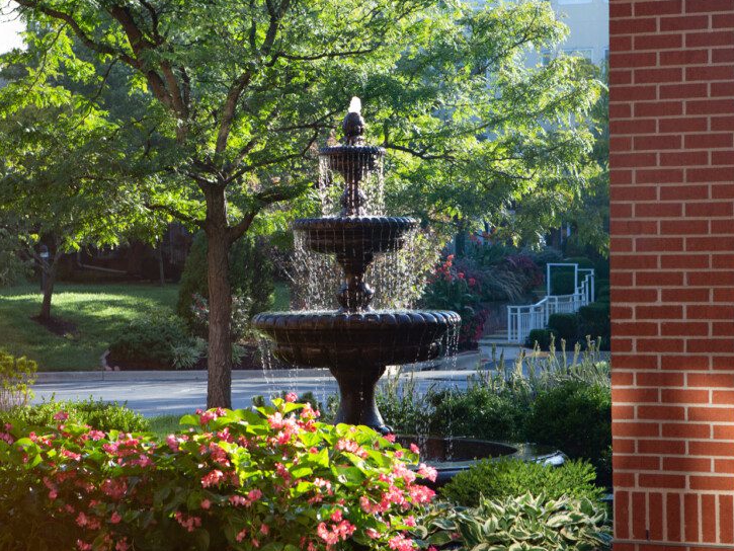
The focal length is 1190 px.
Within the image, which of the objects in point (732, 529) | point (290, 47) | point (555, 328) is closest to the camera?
point (732, 529)

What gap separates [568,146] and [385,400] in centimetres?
599

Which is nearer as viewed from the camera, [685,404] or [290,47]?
[685,404]

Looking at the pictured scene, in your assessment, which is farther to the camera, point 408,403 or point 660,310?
point 408,403

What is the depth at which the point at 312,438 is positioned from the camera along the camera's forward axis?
5.63 metres

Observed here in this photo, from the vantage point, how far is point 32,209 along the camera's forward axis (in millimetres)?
14702

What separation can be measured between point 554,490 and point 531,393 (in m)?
6.08

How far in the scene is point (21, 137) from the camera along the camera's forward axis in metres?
15.3

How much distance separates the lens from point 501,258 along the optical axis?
3871 cm

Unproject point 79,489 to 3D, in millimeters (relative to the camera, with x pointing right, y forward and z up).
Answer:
(-1363, 5607, -1016)

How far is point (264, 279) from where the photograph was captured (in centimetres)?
2864

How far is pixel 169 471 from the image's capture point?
5.50m

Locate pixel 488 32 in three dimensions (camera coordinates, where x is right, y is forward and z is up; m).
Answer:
(1.69, 16.64, 3.37)

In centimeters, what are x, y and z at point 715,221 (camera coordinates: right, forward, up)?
(147, 510, 23)

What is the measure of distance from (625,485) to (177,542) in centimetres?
201

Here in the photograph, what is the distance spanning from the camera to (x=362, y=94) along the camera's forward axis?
1477 centimetres

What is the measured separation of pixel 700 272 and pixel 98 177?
411 inches

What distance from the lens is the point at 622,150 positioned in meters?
5.22

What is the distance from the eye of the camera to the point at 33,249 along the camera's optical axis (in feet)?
101

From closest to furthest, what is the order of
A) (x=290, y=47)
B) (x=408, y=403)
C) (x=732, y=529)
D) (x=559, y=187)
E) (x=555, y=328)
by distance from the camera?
(x=732, y=529) < (x=408, y=403) < (x=290, y=47) < (x=559, y=187) < (x=555, y=328)

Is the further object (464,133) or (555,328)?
(555,328)

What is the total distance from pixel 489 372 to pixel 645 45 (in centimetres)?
876

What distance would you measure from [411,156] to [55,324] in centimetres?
1561
